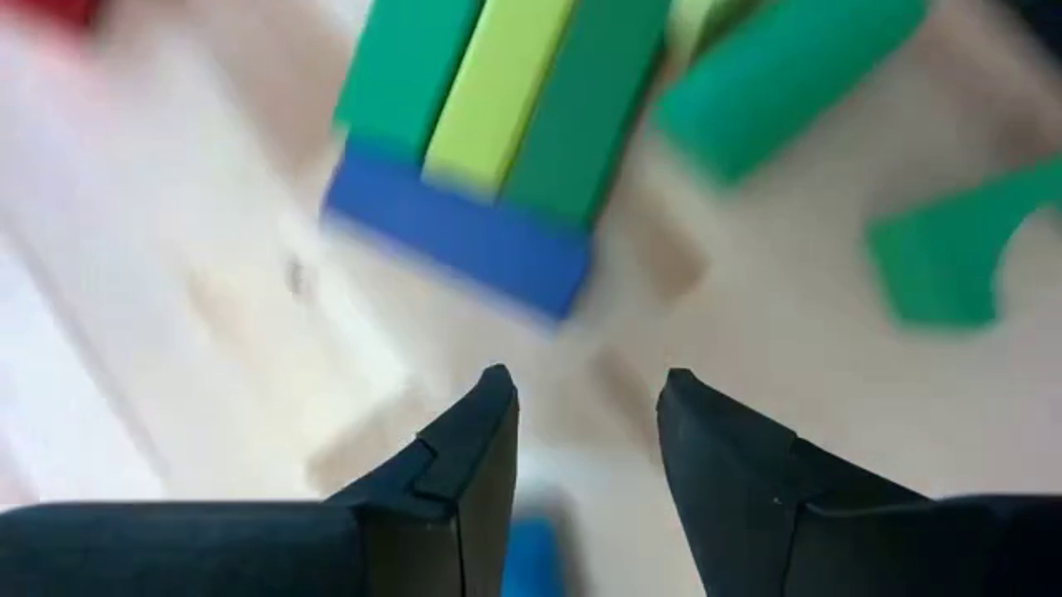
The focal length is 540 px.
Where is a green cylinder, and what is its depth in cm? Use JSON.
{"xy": [787, 65], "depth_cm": 12.0}
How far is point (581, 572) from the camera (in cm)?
15.3
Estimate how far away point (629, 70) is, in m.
0.137
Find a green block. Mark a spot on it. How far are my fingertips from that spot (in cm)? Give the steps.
Where the fingertips would meet: pixel (586, 397), depth ≈ 11.0 cm
Green block: pixel (561, 171), depth ≈ 14.0 cm
Ahead = object depth - fingertip depth = 14.0 - 11.0 = 3.0 cm
Right of the fingertips ≈ -0.3 cm
Down from the fingertips ≈ -5.4 cm
Straight-line distance = sqrt(ahead^2 + right^2 + down^2) = sqrt(3.0^2 + (-0.3)^2 + (-5.4)^2) = 6.2 cm
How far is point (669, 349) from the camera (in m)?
0.150
